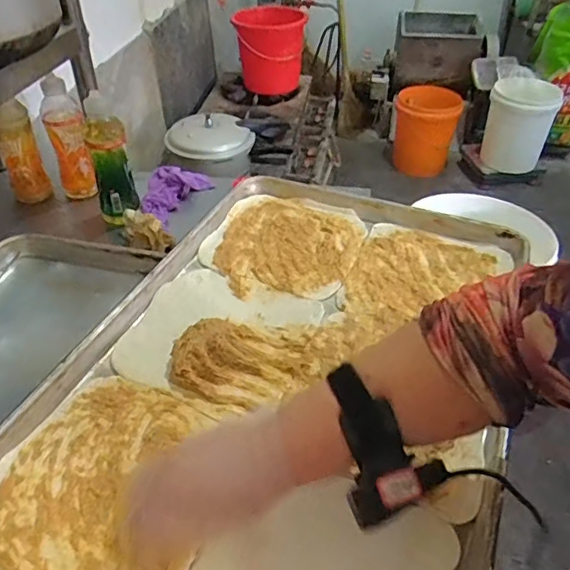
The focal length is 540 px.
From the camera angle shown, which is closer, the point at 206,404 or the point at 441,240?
the point at 206,404

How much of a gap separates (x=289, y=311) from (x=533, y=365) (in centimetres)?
31.4

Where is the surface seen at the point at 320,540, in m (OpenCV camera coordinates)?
(0.027, 0.197, 0.414)

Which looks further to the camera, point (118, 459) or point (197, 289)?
point (197, 289)

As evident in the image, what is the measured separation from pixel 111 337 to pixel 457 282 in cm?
40.5

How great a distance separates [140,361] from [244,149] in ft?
4.164

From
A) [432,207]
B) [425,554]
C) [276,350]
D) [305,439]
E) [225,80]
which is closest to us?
[305,439]

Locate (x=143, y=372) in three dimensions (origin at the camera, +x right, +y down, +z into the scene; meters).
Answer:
(-0.143, 0.089, 0.541)

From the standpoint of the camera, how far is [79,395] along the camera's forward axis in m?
0.516

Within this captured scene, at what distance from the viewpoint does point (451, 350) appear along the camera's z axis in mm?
350

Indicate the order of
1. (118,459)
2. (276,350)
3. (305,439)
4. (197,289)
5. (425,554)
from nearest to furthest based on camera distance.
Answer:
(305,439), (425,554), (118,459), (276,350), (197,289)

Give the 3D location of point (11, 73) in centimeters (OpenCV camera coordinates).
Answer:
(-45.0, -34.7, 88.1)

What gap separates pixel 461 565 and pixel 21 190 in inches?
37.60

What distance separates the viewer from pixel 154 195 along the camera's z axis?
3.353 ft

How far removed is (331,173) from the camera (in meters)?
2.555

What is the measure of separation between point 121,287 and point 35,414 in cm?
23.8

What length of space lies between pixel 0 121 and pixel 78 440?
688 mm

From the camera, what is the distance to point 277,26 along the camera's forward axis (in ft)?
7.472

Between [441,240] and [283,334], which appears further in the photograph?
[441,240]

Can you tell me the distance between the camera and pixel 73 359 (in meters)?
0.522

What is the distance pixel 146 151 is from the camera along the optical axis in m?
2.059

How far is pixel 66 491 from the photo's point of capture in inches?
17.46

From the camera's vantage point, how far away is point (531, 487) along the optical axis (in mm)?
1517
